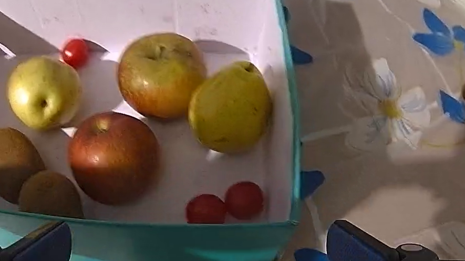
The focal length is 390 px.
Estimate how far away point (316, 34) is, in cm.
37.9
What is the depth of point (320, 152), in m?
0.307
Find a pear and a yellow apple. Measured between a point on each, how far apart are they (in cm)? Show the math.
Pear: at (230, 107), depth ≈ 25.8 cm
Yellow apple: at (44, 92), depth ≈ 28.3 cm
Gap in the image plane ≈ 13.9 cm
Depth gap = 28.3 - 25.8 = 2.5 cm
Straight-line distance = √(gap in the image plane² + depth gap²) = √(13.9² + 2.5²) = 14.1 cm
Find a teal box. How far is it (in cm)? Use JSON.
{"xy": [177, 249], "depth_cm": 20.0}
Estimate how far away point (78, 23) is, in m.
0.342
